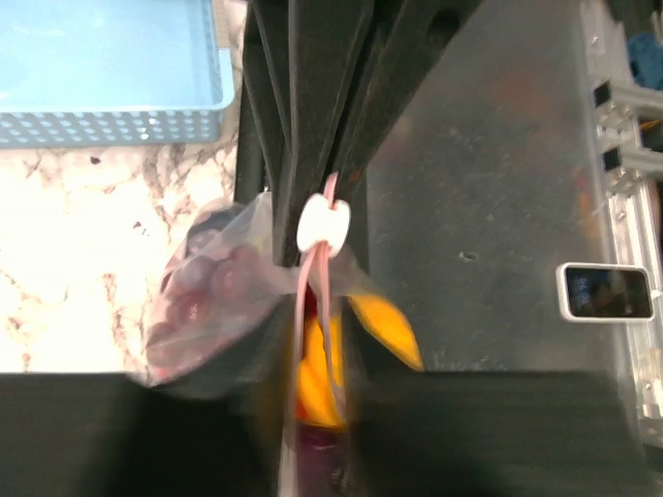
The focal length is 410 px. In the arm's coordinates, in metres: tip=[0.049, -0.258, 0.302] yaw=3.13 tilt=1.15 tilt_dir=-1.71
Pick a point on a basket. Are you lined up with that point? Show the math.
Basket: pixel (99, 72)
Going straight down, the gripper lands at: (251, 341)
Offset right in the image: about -0.174 m
Offset up in the image: about 0.276 m
Image right, in the arm's axes = (cos(yaw), sin(yaw)) = (cos(3.13), sin(3.13)) = (-1.000, 0.012)
Image up, in the arm's axes = (-sin(yaw), cos(yaw)) = (-0.012, -1.000)
Move = offset right * image right + offset up * image up = -0.174 * (-1.000, 0.012) + 0.276 * (-0.012, -1.000) = (0.171, -0.278) m
Goal = tip + move = (0.049, -0.258) + (0.171, -0.278) = (0.220, -0.536) m
Length of the move = sqrt(0.171^2 + (-0.278)^2) = 0.326 m
Lined up (within 0.02 m)? 0.326 >= 0.02, so no
